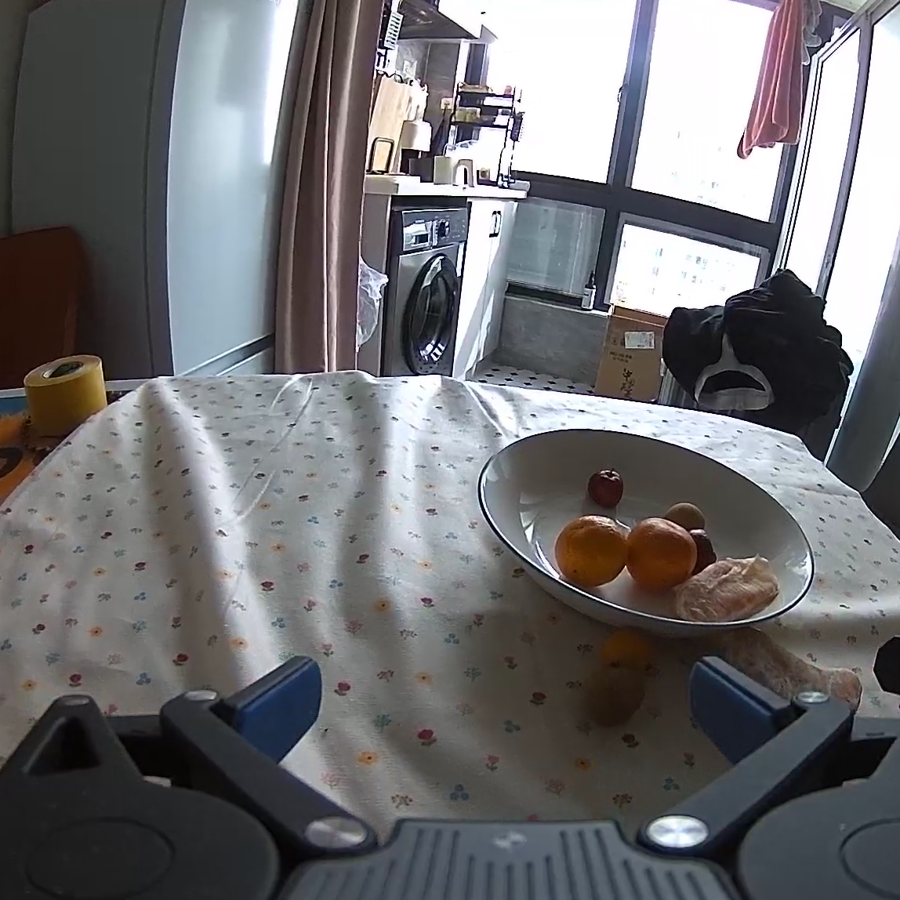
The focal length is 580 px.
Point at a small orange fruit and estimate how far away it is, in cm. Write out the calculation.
Location: (590, 549)
Opposite edges: (554, 551), (627, 551)
Size in the image = 627 − 554 = 73 px
Physical size ≈ 3.9 cm
Depth = focal length × physical size / size in the image = 580 × 3.9 / 73 = 31.0 cm
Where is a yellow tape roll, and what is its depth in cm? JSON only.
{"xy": [67, 387], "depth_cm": 38.7}
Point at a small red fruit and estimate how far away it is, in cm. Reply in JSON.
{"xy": [603, 486], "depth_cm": 39.2}
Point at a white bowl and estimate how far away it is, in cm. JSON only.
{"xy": [534, 483], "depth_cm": 37.9}
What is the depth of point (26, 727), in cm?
18.1
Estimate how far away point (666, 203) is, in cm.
243.7
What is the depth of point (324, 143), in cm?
99.0
